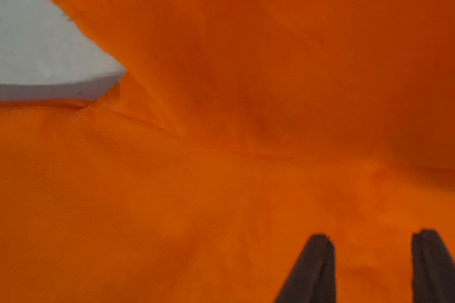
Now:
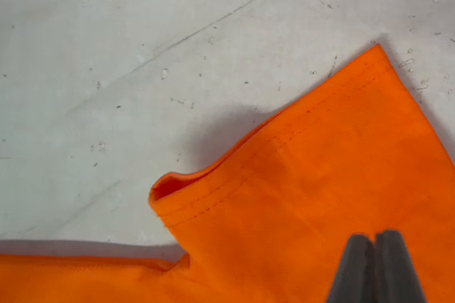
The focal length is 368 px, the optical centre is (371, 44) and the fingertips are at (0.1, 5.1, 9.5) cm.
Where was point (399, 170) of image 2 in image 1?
out of view
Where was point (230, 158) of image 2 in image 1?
out of view
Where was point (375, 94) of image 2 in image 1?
out of view
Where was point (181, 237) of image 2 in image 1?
[99, 33]
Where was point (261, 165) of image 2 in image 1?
out of view
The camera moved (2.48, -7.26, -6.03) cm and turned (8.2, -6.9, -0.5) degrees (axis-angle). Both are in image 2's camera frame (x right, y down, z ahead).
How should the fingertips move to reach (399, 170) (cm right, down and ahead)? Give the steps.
In image 1: out of view, so can't triangulate
Estimated depth: about 19.4 cm
Right of the camera: about 1.5 cm
Down from the camera: about 6.2 cm
Offset = (right, down, depth) - fingertips = (1.5, 6.2, 19.4) - (0.1, 5.1, 9.5) = (1.4, 1.1, 9.9) cm
Between the fingers? no
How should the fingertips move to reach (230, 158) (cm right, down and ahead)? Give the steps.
In image 1: out of view, so can't triangulate
Estimated depth: about 18.3 cm
Right of the camera: about -7.0 cm
Down from the camera: about 5.3 cm
Offset = (right, down, depth) - fingertips = (-7.0, 5.3, 18.3) - (0.1, 5.1, 9.5) = (-7.1, 0.2, 8.8) cm
Between the fingers? no
